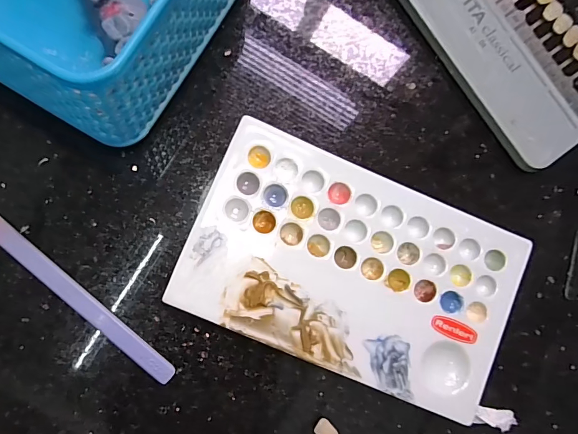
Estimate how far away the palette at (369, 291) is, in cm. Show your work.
Edge pixels: (201, 207), (504, 333)
Actual size ~ 15.6 cm
Apparent size = sqrt((504 - 201)**2 + (333 - 207)**2) = 328 px
Focal length ~ 390 px
Distance from the camera = focal length * actual size / apparent size = 390 * 15.6 / 328 = 18.5 cm
